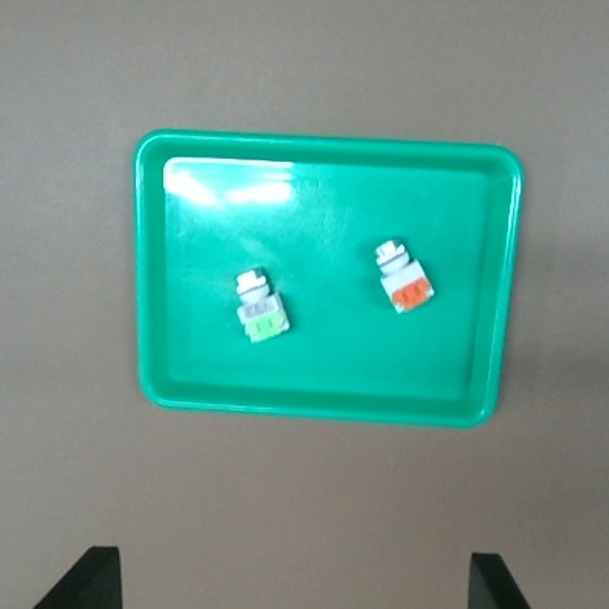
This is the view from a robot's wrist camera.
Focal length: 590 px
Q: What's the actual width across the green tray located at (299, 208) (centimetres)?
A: Probably around 33.8 centimetres.
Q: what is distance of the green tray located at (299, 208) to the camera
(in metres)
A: The camera is 0.538 metres from the green tray located at (299, 208).
